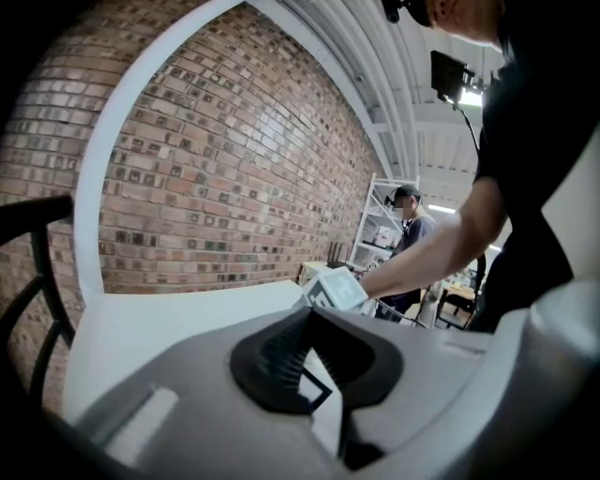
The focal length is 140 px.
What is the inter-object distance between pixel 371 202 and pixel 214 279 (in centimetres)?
186.9

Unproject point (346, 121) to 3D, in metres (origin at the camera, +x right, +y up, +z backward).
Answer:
(0.429, 1.171, -1.153)

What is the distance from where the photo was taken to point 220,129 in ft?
1.705

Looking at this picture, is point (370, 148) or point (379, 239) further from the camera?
point (379, 239)

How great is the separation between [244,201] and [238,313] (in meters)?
0.554

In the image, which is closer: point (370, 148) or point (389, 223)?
point (370, 148)

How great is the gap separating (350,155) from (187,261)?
1.618 meters

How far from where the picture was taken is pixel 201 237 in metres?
0.595

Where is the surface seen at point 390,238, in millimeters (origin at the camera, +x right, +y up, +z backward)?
(1606, -16, -2383)

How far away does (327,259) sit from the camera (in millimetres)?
1460

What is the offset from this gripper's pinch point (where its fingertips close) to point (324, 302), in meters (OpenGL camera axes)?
(0.024, -0.046, -0.094)

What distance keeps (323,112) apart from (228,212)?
1079mm

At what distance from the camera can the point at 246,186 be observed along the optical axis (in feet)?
2.290

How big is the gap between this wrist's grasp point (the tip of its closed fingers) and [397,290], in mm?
204

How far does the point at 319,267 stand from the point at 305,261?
134mm

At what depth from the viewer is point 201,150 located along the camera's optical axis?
49.3 cm

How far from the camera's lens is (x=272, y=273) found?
3.211 ft

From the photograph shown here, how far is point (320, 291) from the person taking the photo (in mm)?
213

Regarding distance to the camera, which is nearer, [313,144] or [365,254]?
[313,144]

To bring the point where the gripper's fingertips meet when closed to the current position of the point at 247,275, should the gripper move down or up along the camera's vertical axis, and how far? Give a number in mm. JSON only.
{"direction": "down", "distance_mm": 181}

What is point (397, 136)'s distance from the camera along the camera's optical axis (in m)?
1.413

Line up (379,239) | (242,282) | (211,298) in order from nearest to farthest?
(211,298)
(242,282)
(379,239)

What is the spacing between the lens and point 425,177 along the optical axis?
7.610 feet

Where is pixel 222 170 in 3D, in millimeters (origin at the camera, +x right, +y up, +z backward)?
(-391, 327, -591)

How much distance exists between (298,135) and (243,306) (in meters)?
1.028

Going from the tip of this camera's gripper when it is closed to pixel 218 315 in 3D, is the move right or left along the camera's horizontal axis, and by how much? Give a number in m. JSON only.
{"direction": "left", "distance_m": 0.259}

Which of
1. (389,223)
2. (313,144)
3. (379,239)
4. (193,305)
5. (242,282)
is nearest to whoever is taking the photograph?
(193,305)
